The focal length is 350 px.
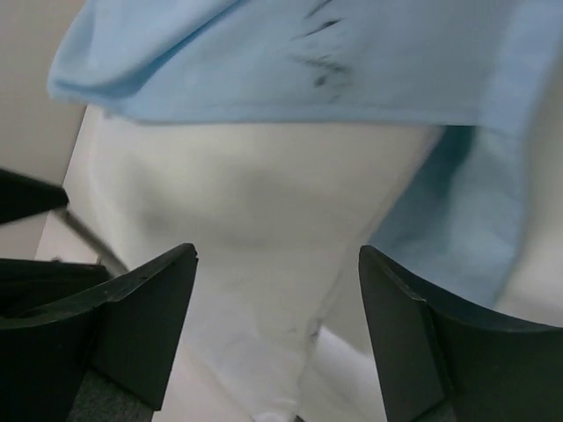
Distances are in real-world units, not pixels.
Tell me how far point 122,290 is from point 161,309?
2.2 cm

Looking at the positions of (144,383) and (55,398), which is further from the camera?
(144,383)

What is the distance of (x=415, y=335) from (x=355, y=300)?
0.258 metres

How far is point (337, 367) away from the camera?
1.098ft

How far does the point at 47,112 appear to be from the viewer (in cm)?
59.7

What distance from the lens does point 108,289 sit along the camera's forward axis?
0.305ft

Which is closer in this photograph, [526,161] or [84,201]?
[526,161]

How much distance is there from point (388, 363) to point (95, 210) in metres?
0.598

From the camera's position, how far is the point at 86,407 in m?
0.074

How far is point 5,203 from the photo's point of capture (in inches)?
7.39

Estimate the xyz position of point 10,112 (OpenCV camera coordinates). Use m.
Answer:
(-0.455, -0.157, 0.556)

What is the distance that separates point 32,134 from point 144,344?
65.8cm

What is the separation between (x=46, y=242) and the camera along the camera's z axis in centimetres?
65.1

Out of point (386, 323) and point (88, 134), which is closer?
point (386, 323)

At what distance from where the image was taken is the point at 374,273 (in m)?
0.122

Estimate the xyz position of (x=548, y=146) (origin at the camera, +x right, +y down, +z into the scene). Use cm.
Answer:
(19.8, -4.7, 26.0)

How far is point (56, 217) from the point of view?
641mm

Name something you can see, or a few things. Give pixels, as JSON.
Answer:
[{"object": "pillowcase", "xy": [290, 62]}, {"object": "pillow", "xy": [264, 203]}]
